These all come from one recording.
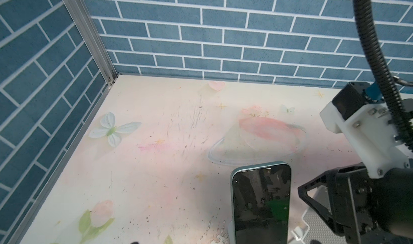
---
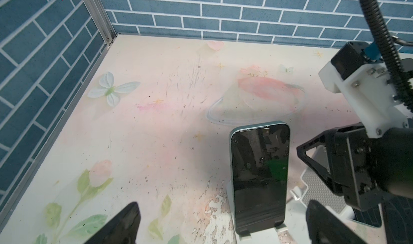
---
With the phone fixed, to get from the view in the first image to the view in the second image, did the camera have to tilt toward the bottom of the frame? yes
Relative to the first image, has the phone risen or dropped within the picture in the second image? risen
